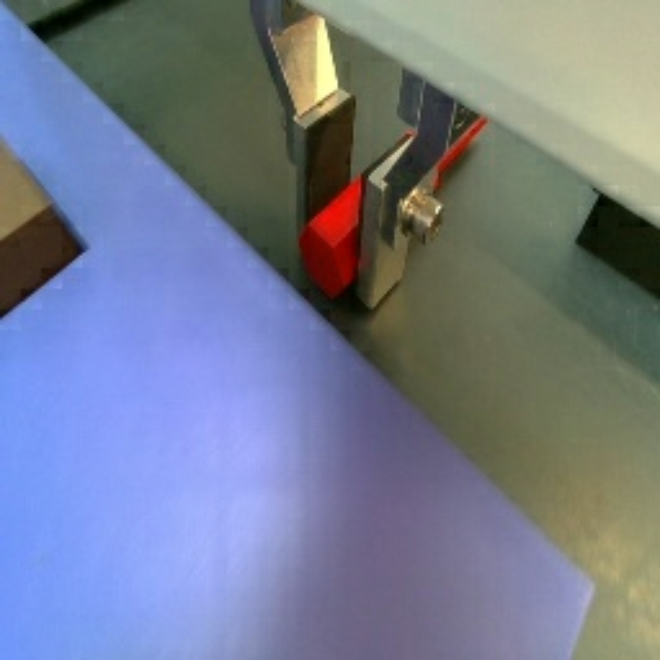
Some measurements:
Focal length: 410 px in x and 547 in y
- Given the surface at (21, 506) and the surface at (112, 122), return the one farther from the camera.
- The surface at (112, 122) is the more distant one.
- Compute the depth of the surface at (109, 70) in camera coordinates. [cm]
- 21.4 cm, roughly.
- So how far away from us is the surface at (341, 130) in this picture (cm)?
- 13.8 cm from the camera.
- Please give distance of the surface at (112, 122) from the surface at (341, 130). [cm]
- About 7.1 cm.
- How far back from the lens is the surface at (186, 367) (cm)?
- Depth: 7.1 cm.
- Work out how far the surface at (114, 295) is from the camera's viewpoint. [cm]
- The depth is 7.8 cm.
